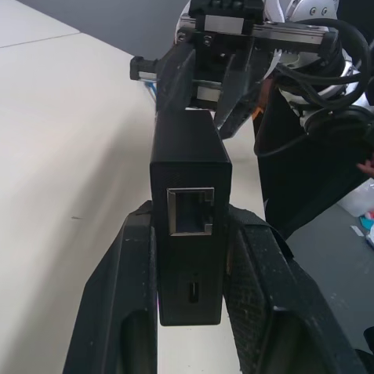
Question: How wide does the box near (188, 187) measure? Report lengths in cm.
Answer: 1.9 centimeters

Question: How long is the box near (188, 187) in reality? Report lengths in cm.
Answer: 7.0 centimeters

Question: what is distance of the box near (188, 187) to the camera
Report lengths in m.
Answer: 0.077 meters

